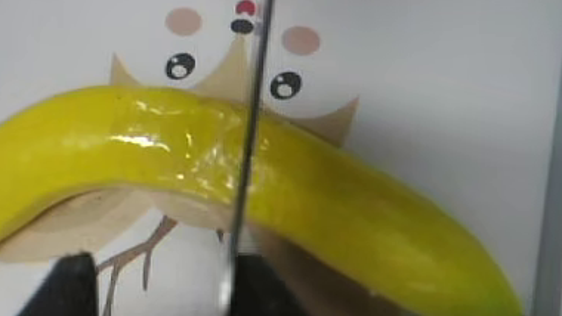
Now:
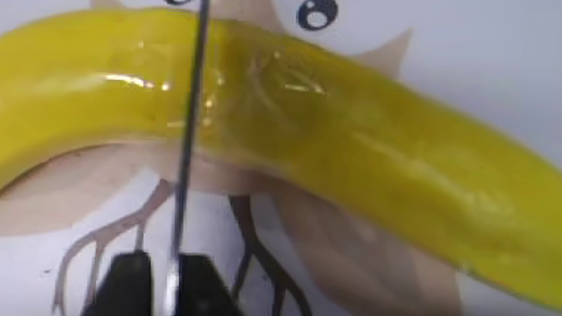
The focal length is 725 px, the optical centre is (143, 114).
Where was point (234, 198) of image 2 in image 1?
[221, 232]
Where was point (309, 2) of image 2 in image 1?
[279, 77]
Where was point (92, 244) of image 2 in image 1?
[110, 267]
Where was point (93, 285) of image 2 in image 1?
[107, 300]
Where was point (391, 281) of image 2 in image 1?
[339, 299]
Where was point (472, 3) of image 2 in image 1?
[406, 80]
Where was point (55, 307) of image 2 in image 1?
hidden
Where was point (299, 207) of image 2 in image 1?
[268, 240]
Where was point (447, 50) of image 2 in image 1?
[386, 117]
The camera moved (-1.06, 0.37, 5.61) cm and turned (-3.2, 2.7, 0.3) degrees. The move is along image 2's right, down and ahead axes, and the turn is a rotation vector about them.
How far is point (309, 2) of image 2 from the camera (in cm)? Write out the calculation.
In image 1: (279, 77)
Lens distortion: small
Corrected for the turn = (279, 77) rotated by (3.2, -2.7, -0.3) degrees = (244, 36)
Shift in x = 244 - 309 = -65 px
Pixels from centre = 244 - 143 = 101 px
Depth = (focal length * move right - pixels from centre * move ahead) / shift = (725 * (-1.06) - 101 * 5.61) / (-65) = (-768.5 - 566.61) / (-65) = -1335.11 / (-65) = 20.5 cm
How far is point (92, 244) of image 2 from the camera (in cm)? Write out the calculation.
In image 1: (110, 267)
Lens distortion: small
Corrected for the turn = (110, 267) rotated by (3.2, -2.7, -0.3) degrees = (77, 226)
Shift in y = 226 - 244 = -18 px
Pixels from centre = 226 - 114 = 112 px
Depth = (focal length * move down - pixels from centre * move ahead) / shift = (725 * 0.37 - 112 * 5.61) / (-18) = (268.25 - 628.32) / (-18) = -360.07 / (-18) = 20.0 cm
